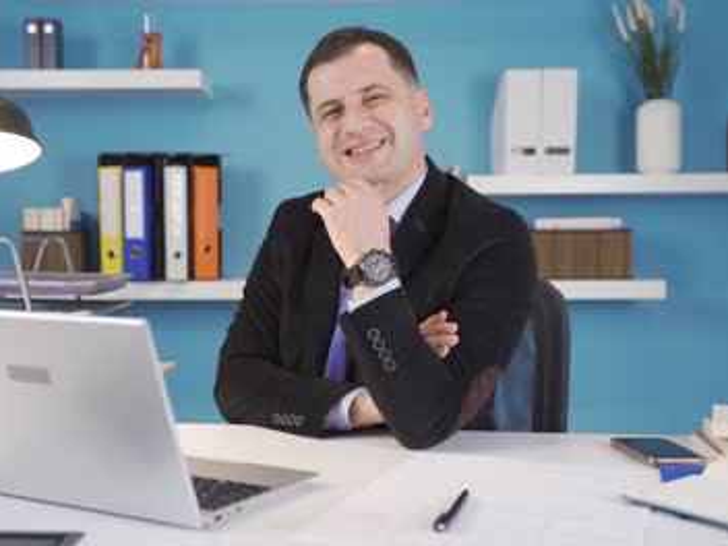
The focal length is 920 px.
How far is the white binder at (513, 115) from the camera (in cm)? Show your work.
Opposite edges: (516, 68), (513, 174)
Real span ≈ 28.7 cm
Apparent span = √((516 - 513)² + (174 - 68)²) = 106 px
Distance = focal length × real span / apparent span = 920 × 28.7 / 106 = 249.1 cm
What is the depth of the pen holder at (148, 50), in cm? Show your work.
Opposite edges: (150, 32), (150, 69)
Real span ≈ 10.5 cm
Apparent span = 69 - 32 = 37 px
Distance = focal length × real span / apparent span = 920 × 10.5 / 37 = 261.1 cm
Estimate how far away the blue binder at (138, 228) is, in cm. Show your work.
Opposite edges: (137, 163), (138, 280)
Real span ≈ 32.4 cm
Apparent span = √((138 - 137)² + (280 - 163)²) = 117 px
Distance = focal length × real span / apparent span = 920 × 32.4 / 117 = 254.8 cm
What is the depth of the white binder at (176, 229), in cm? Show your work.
Opposite edges: (176, 163), (176, 281)
Real span ≈ 32.5 cm
Apparent span = 281 - 163 = 118 px
Distance = focal length × real span / apparent span = 920 × 32.5 / 118 = 253.4 cm
